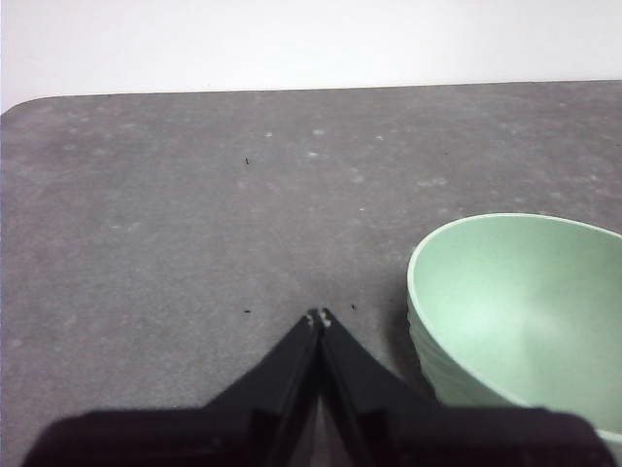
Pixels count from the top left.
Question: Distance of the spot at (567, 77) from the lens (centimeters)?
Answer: 82.1 centimeters

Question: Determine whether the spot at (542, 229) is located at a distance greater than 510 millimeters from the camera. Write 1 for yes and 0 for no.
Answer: 0

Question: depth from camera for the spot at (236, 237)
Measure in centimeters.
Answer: 37.9 centimeters

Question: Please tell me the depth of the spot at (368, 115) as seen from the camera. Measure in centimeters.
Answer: 65.4 centimeters

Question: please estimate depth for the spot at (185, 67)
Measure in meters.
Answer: 0.722 meters

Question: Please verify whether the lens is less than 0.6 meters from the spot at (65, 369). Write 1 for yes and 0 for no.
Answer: 1

